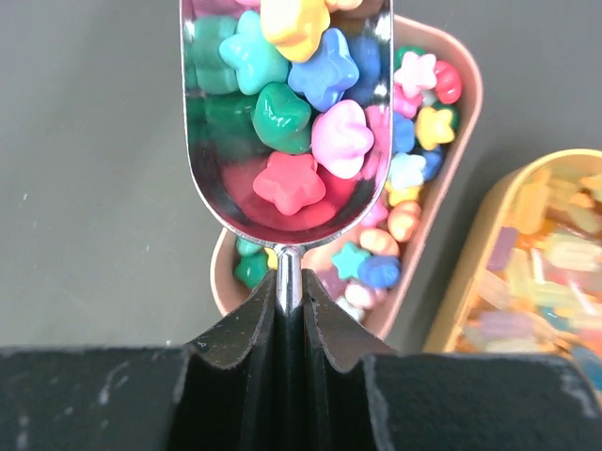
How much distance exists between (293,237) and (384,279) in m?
0.101

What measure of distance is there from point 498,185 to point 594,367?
0.365 ft

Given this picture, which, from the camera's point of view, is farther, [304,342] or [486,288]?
[486,288]

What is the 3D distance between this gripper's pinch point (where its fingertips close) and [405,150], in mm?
102

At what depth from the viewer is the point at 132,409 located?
30 mm

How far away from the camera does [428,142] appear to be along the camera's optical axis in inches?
7.88

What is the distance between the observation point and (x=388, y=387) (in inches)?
1.31

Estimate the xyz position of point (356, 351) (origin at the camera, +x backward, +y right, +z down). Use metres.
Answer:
(-0.075, 0.011, 0.025)

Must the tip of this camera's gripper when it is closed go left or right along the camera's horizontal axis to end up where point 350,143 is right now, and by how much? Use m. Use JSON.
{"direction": "right", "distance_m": 0.018}

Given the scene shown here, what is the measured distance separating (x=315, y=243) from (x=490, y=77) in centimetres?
19.3

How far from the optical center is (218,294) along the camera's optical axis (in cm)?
19.9

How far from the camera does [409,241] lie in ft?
0.671

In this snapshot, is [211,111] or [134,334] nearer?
[211,111]

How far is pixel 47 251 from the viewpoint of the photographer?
0.257m

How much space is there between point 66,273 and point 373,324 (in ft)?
0.694

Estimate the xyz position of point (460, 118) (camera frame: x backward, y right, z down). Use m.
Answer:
(-0.199, 0.087, -0.060)

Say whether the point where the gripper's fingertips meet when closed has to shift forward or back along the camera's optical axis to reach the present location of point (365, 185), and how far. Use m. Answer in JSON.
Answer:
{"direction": "back", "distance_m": 0.039}

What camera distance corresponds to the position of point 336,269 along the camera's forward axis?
0.742ft

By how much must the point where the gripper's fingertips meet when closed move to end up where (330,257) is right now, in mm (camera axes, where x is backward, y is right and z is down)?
(-78, 22, -2)

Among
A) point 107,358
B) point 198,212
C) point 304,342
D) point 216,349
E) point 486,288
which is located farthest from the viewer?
point 198,212

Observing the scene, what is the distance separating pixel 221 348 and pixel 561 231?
0.652 ft

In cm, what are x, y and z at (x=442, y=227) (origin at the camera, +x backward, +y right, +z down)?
(-22.9, 8.8, -0.1)

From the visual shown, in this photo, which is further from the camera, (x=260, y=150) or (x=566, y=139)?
(x=566, y=139)

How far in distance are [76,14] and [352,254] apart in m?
0.259

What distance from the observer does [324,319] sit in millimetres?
95

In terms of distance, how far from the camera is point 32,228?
259mm

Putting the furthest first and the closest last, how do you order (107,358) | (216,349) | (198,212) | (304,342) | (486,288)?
(198,212)
(486,288)
(304,342)
(216,349)
(107,358)
